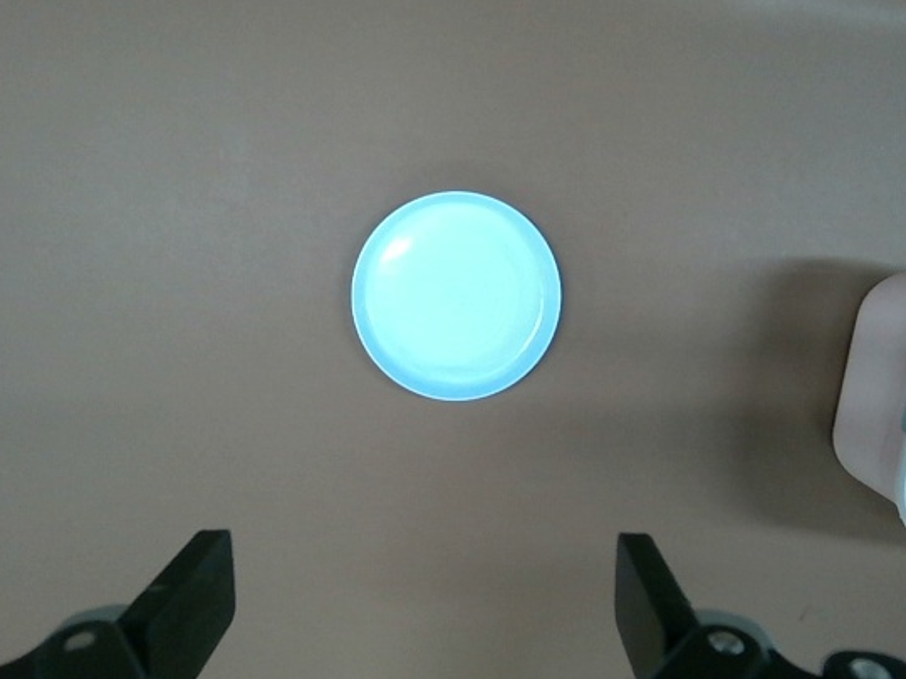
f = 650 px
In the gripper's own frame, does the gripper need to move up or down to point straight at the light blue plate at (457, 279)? up
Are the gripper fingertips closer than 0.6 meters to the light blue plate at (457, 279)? yes
